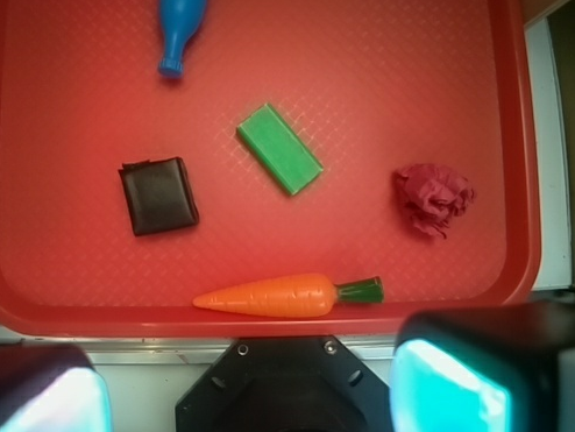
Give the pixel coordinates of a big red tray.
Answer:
6,163
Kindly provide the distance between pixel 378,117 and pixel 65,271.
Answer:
~250 mm
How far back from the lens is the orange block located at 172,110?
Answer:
I don't see the orange block anywhere in the frame.
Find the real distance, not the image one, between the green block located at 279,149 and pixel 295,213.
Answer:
That's roughly 46 mm.
